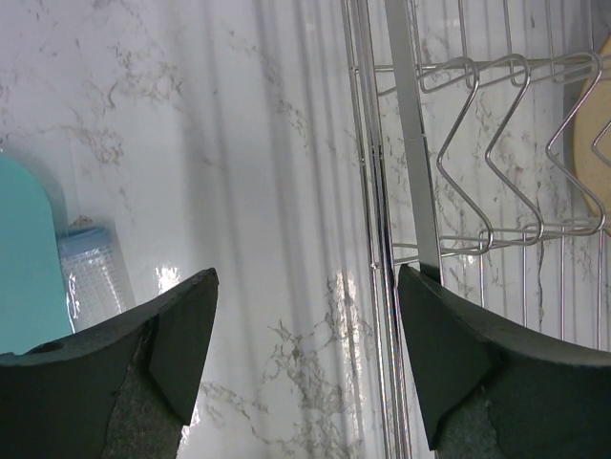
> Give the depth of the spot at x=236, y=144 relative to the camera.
21.6 centimeters.
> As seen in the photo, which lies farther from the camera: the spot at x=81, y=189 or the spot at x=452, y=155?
The spot at x=452, y=155.
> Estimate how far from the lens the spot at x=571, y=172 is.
26.8 centimeters.
